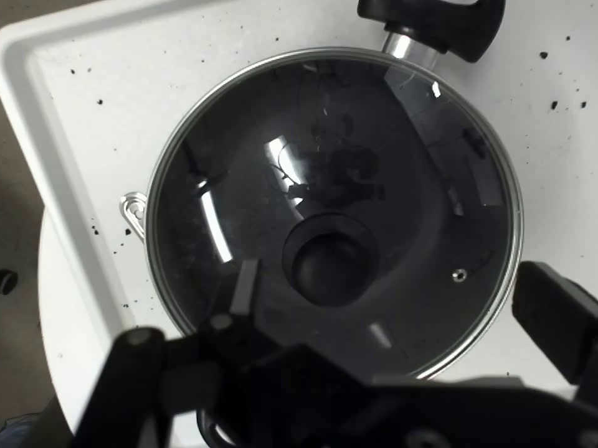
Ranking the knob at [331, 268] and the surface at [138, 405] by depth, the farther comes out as the knob at [331, 268].
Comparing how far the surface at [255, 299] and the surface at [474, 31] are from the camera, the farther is the surface at [474, 31].
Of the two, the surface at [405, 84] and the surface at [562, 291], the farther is the surface at [405, 84].
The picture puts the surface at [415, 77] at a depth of 0.277 metres.
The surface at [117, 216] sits 0.429 metres from the camera.
